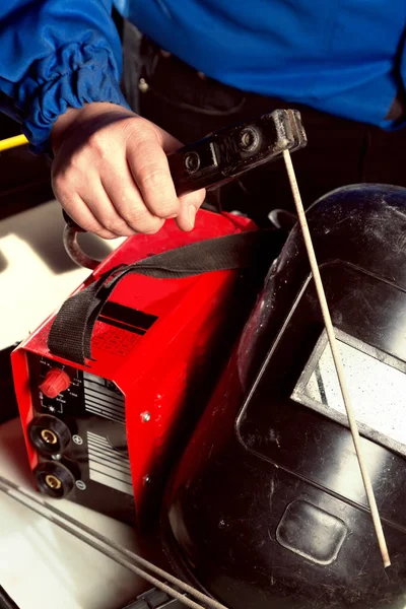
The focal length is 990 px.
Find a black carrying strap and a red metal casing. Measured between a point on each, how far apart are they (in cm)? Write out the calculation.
Black carrying strap: at (157, 267), depth ≈ 84.0 cm
Red metal casing: at (148, 352), depth ≈ 80.9 cm
Offset in the image plane ≈ 7.1 cm
Depth offset = 84.0 − 80.9 = 3.1 cm
Distance = √(offset in the image plane² + depth offset²) = √(7.1² + 3.1²) = 7.7 cm
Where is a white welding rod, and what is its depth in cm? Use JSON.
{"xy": [335, 354], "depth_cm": 70.2}
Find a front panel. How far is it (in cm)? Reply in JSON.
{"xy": [80, 442], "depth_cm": 85.2}
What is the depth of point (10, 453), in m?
0.933
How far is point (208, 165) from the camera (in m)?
0.723
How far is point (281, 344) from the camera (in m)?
0.768
